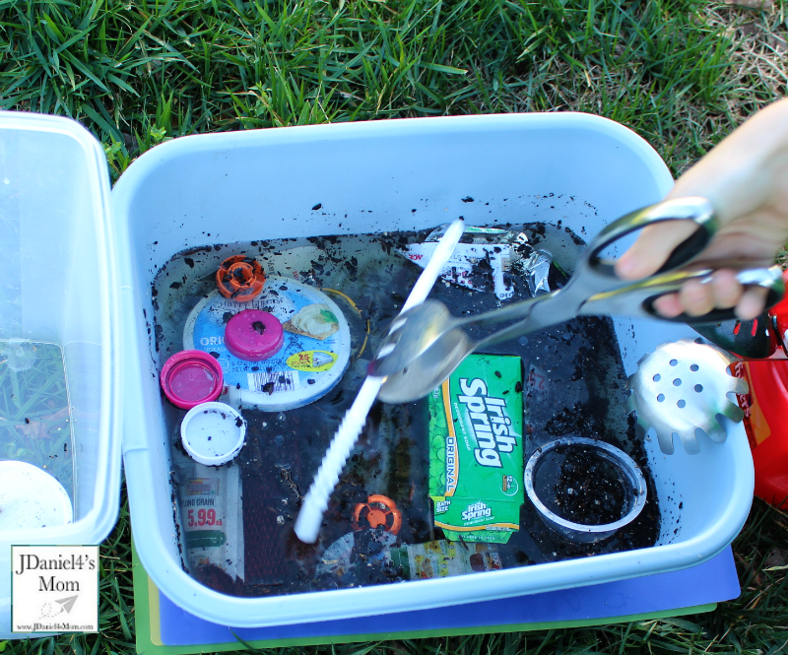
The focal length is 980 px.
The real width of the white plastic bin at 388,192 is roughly forty centimetres.
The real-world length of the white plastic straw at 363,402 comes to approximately twenty centimetres.
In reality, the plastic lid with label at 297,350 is ten centimetres wide.
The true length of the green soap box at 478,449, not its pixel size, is eleven centimetres.
